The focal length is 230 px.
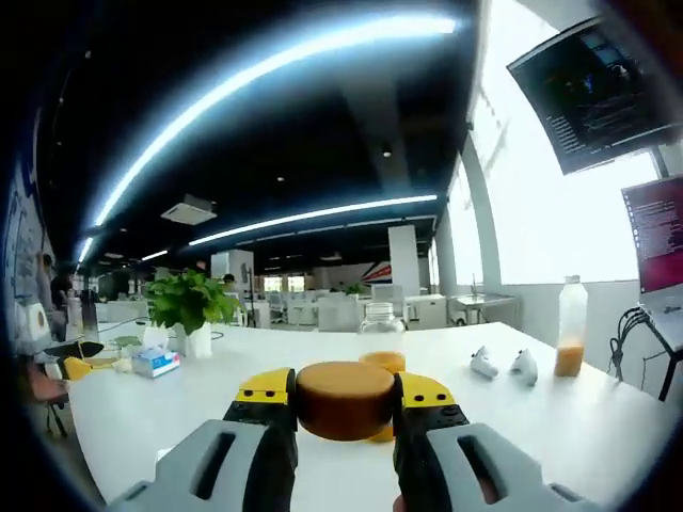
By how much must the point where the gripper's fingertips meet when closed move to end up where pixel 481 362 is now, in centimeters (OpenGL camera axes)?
(29.4, -17.6, -30.5)

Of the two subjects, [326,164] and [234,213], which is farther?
[234,213]

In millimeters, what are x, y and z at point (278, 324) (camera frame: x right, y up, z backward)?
(-1661, -1375, -4785)

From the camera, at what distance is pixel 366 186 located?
3641mm

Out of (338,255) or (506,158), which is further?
(338,255)

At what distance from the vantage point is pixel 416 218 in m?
5.169

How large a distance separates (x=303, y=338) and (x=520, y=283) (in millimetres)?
1558

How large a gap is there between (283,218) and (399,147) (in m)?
2.755

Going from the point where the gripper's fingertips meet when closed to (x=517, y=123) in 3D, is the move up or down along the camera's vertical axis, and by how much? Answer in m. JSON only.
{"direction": "up", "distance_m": 1.020}

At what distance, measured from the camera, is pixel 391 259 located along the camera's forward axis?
5.150 m

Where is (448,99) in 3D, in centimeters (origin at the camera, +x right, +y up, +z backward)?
(102.8, 174.2, -176.7)

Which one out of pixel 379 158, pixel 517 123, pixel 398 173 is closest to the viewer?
pixel 517 123

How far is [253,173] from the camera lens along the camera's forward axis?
9.538 feet

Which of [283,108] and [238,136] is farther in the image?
[238,136]

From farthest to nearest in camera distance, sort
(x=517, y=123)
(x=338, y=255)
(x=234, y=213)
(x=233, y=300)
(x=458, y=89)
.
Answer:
1. (x=338, y=255)
2. (x=234, y=213)
3. (x=458, y=89)
4. (x=517, y=123)
5. (x=233, y=300)

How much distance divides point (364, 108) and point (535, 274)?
2.176m

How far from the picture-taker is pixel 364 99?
1836 mm

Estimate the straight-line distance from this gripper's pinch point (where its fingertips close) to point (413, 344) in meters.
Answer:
0.770

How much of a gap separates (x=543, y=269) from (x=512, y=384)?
1.127 meters

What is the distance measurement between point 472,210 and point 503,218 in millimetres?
1091

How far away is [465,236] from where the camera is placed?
3102 mm

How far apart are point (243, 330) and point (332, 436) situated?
142.0 centimetres

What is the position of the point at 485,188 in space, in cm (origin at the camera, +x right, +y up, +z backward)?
(135.5, 77.0, -192.3)

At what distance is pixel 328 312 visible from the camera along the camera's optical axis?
2.608m

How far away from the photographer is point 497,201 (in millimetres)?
1670

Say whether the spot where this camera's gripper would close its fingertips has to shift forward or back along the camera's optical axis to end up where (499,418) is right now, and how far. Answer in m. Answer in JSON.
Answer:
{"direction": "forward", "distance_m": 0.108}

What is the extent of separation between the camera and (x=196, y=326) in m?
0.587
